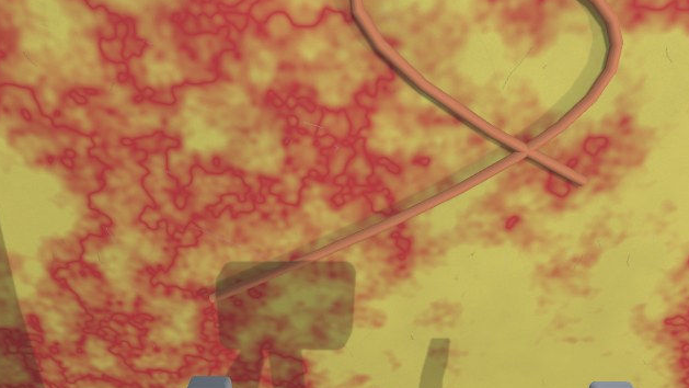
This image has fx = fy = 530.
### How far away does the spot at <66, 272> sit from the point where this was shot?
It's about 24.8 centimetres away.

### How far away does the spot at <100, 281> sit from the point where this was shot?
It's about 25.0 centimetres away.

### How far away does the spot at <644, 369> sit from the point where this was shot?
It's about 26.7 centimetres away.

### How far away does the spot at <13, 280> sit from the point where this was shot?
It's about 25.1 centimetres away.

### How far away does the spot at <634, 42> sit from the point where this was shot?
It's about 19.4 centimetres away.

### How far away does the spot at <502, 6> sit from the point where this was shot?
It's about 18.9 centimetres away.

